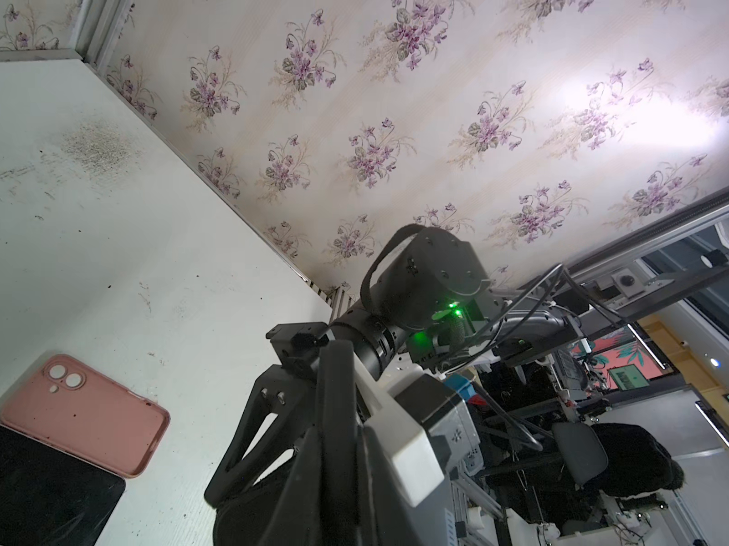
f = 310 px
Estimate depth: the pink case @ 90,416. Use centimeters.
32.6
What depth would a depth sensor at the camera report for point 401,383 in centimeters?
16.9
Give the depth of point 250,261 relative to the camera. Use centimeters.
64.3
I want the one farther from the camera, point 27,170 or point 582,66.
point 582,66
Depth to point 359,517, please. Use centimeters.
7.2
